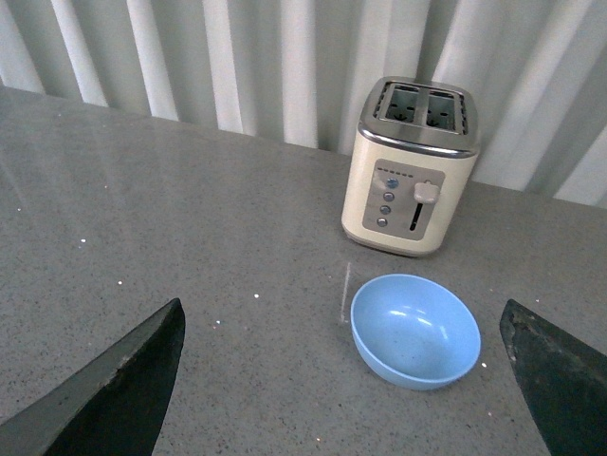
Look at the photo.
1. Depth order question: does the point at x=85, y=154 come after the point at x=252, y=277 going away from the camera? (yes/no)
Yes
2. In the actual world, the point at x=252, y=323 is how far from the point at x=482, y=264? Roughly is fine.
Around 344 mm
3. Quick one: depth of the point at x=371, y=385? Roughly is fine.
Around 396 mm
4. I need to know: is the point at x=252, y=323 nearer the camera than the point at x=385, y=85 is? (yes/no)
Yes
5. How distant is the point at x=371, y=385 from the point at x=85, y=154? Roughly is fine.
Around 670 mm
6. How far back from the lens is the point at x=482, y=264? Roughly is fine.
Around 551 mm
